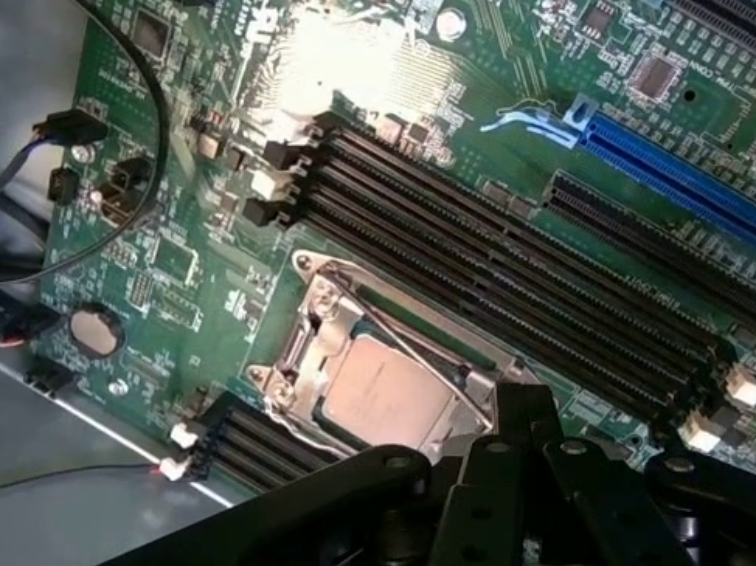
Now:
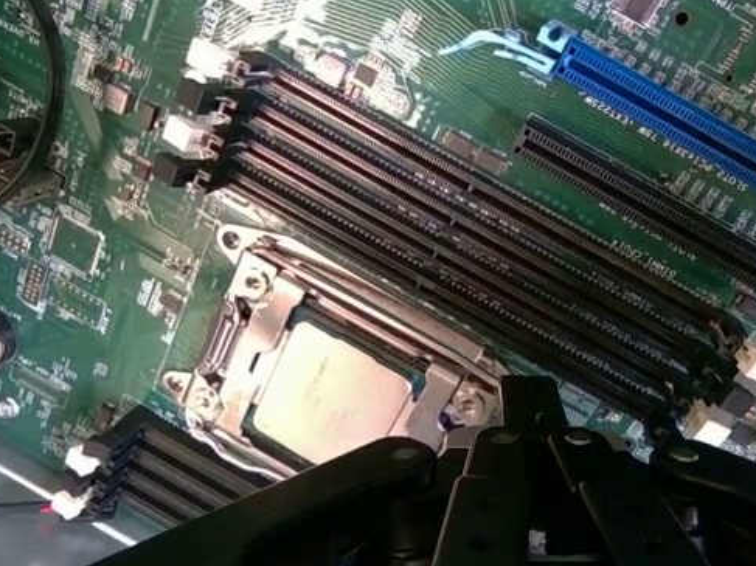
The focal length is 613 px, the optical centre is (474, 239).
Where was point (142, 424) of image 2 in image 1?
[229, 406]
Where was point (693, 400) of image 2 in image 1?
[689, 411]
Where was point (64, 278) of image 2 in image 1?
[164, 286]
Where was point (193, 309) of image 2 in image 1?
[271, 316]
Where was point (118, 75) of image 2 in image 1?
[210, 125]
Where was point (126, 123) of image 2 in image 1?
[216, 164]
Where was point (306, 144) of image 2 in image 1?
[367, 190]
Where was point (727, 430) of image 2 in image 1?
[717, 438]
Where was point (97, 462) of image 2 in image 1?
[195, 437]
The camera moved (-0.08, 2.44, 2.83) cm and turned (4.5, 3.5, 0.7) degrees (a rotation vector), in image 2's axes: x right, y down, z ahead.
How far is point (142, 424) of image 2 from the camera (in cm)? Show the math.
Same point in image 1: (229, 406)
Lens distortion: small
With the camera's turn undone = (229, 406) rotated by (-4.5, -3.5, -0.7) degrees = (180, 468)
Disparity in y = 468 - 424 = 44 px
Pixels from centre = 468 - 239 = 229 px
Depth = (focal length * move down - pixels from centre * move ahead) / disparity = (613 * 2.44 - 229 * 2.83) / 44 = (1495.72 - 648.07) / 44 = 847.65 / 44 = 19.3 cm
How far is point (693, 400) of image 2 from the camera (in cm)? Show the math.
Same point in image 1: (689, 411)
Lens distortion: small
With the camera's turn undone = (689, 411) rotated by (-4.5, -3.5, -0.7) degrees = (655, 458)
Disparity in y = 458 - 400 = 58 px
Pixels from centre = 458 - 239 = 219 px
Depth = (focal length * move down - pixels from centre * move ahead) / disparity = (613 * 2.44 - 219 * 2.83) / 58 = (1495.72 - 619.77) / 58 = 875.95 / 58 = 15.1 cm
